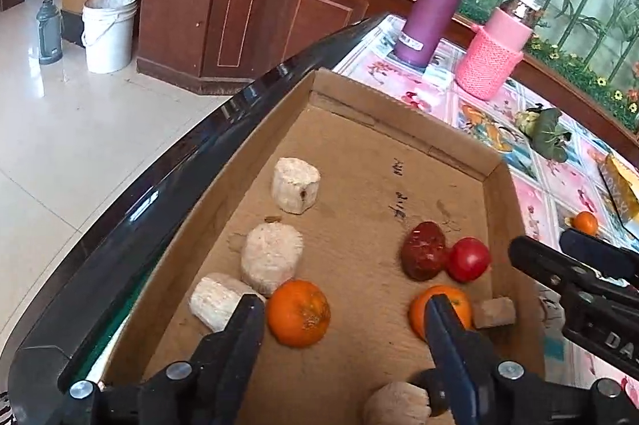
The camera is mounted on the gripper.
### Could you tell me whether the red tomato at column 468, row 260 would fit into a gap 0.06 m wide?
yes

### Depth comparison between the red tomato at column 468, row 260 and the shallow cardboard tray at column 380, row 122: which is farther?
the shallow cardboard tray

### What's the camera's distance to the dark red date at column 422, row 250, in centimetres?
21.2 cm

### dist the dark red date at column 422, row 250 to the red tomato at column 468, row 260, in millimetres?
37 mm

